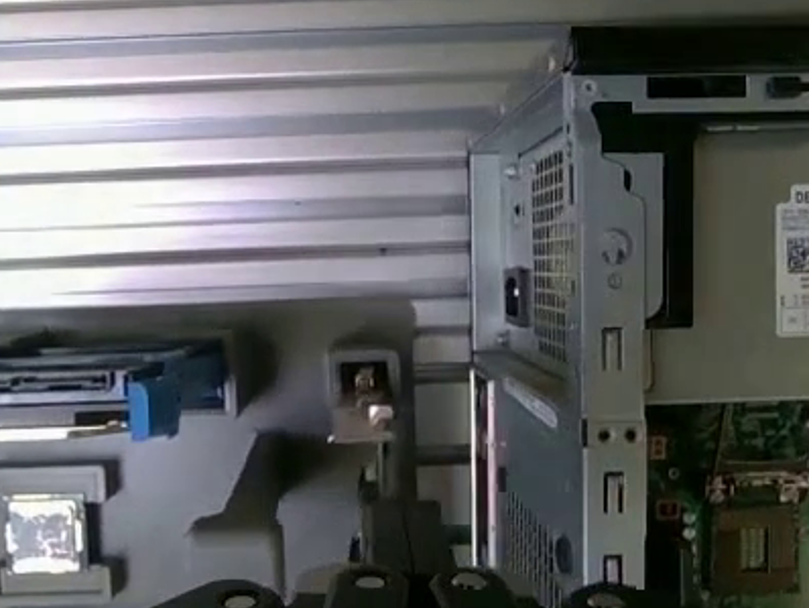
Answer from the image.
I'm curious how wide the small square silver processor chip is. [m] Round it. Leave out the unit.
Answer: 0.04
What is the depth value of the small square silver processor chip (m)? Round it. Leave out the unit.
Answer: 0.36
